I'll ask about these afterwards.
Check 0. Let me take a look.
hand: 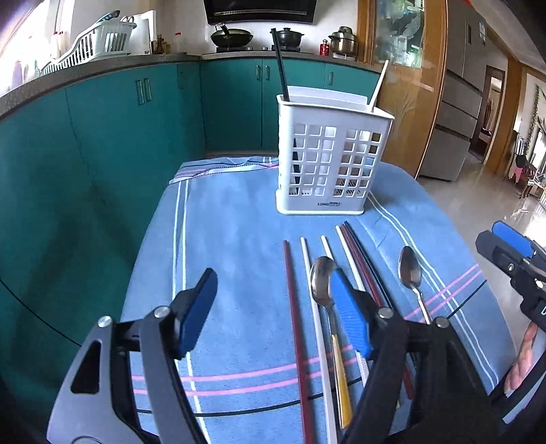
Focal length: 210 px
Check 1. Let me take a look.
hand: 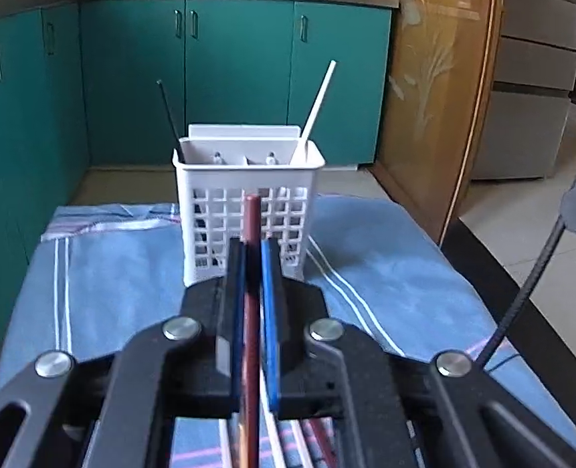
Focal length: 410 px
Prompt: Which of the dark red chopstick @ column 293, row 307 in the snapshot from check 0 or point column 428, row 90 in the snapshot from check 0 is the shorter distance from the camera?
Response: The dark red chopstick @ column 293, row 307 in the snapshot from check 0

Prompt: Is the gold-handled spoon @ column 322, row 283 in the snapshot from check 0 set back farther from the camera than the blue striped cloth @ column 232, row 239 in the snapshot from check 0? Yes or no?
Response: No

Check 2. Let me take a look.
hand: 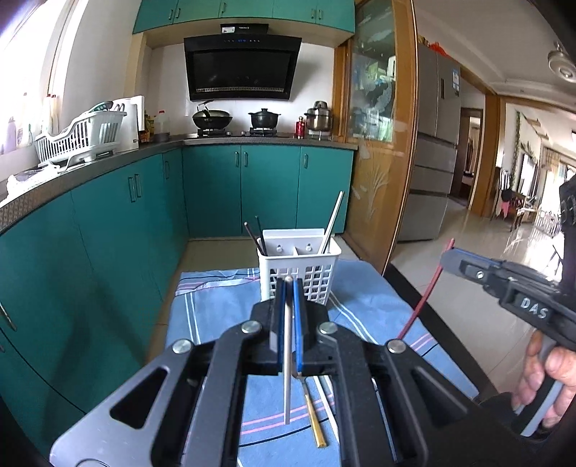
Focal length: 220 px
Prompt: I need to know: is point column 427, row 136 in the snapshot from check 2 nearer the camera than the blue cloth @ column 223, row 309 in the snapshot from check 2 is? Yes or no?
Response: No

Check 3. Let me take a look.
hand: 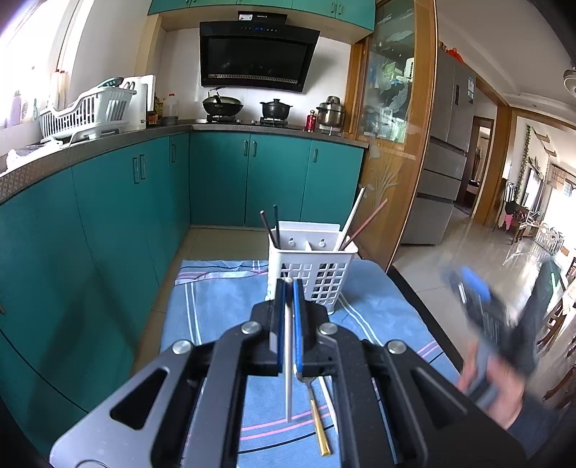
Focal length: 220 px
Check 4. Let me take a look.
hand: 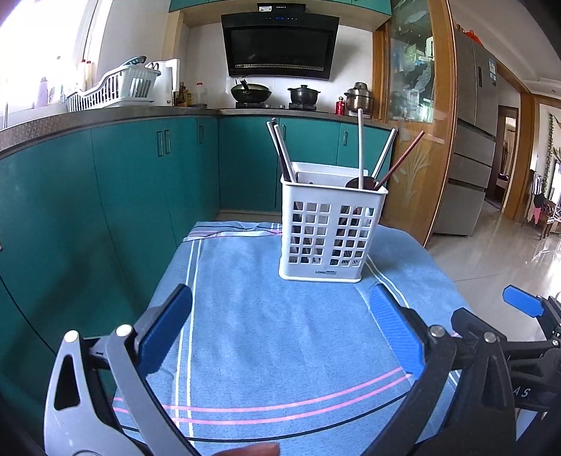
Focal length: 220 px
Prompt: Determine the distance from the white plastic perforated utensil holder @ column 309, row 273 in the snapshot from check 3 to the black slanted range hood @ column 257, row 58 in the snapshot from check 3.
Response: Approximately 1782 mm

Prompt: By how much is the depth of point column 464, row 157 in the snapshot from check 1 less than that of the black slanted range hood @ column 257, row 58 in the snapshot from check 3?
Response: 183 mm

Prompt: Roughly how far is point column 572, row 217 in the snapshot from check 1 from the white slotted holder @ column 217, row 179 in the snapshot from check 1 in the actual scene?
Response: Approximately 310 mm

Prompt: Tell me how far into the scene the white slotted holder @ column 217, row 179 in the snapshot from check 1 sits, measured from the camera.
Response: Approximately 381 mm

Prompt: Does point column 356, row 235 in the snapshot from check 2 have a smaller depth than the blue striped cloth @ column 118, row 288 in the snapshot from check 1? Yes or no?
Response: No

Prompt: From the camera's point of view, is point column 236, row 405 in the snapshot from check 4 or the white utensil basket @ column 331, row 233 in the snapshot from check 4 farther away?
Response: The white utensil basket @ column 331, row 233 in the snapshot from check 4

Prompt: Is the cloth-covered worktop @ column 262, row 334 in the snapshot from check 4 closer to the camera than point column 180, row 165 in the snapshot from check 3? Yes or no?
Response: Yes

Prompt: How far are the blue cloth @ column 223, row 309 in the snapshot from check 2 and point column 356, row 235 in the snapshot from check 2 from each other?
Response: Approximately 1420 mm

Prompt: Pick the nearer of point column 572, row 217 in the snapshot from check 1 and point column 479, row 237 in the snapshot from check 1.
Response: Point column 572, row 217 in the snapshot from check 1

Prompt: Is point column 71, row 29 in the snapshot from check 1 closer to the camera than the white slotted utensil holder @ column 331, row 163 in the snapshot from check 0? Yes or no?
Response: No

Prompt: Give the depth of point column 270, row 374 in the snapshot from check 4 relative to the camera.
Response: Approximately 198 mm

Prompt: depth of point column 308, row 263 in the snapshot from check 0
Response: Approximately 238 mm

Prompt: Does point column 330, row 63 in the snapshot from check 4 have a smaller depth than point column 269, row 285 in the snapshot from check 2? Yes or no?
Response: No

